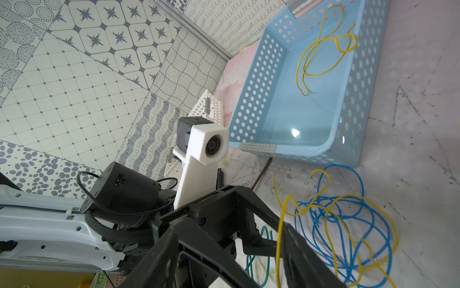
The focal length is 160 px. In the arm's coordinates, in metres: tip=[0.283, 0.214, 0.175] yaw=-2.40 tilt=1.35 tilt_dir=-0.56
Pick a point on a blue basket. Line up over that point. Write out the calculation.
Blue basket: pixel (312, 128)
Where the gripper would land: (346, 266)
Offset right in the image ~ 0.030 m, ignoring height (the point only appears left of the landing spot because of the viewpoint)
Offset up in the image ~ 0.169 m
Image right, in the arm's axes = (cos(yaw), sin(yaw)) = (cos(-2.40), sin(-2.40)) = (-0.737, -0.675)
Image up, in the arm's axes = (-sin(yaw), cos(yaw)) = (0.675, -0.737)
Move = offset right * image right + offset up * image up = 0.030 * (-0.737, -0.675) + 0.169 * (0.675, -0.737) = (0.092, -0.145) m
Goal = tip + move = (0.283, 0.214) + (0.092, -0.145) = (0.375, 0.069) m
Distance to move = sqrt(0.092**2 + (-0.145)**2) = 0.172 m
Lined up already (within 0.02 m)? 0.172 >= 0.02, so no
